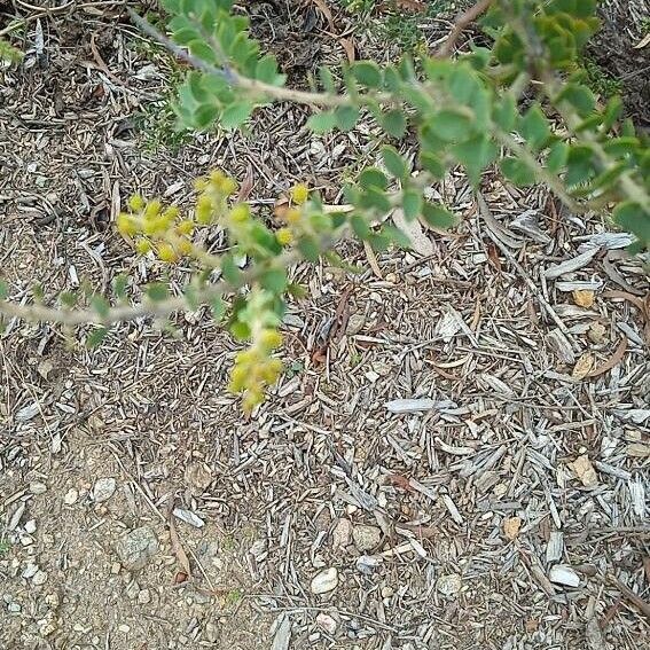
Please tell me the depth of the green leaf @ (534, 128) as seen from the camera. The camera is 77.3cm from the green leaf @ (534, 128).
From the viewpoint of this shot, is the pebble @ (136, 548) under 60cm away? No
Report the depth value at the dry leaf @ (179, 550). Maybe 131.3cm.
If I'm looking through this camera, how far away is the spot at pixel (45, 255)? That's 141.0cm.
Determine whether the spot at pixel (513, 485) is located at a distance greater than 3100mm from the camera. No
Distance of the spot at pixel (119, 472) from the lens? About 134.4cm from the camera.
